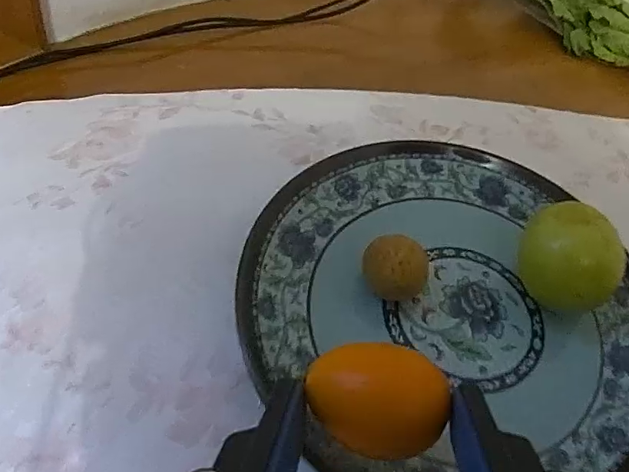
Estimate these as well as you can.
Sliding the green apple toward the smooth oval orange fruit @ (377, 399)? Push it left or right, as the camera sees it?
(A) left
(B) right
(A) left

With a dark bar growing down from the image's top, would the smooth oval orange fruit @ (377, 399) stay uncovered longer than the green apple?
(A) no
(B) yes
(B) yes

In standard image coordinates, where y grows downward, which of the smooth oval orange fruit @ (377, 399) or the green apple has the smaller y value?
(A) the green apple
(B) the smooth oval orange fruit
(A) the green apple

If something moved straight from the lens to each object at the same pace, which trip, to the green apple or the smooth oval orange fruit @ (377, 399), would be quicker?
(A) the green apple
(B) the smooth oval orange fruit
(B) the smooth oval orange fruit

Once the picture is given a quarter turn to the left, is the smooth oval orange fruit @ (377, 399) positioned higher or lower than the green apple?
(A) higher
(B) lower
(B) lower

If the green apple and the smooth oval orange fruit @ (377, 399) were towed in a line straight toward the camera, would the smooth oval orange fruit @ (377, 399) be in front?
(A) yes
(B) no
(A) yes

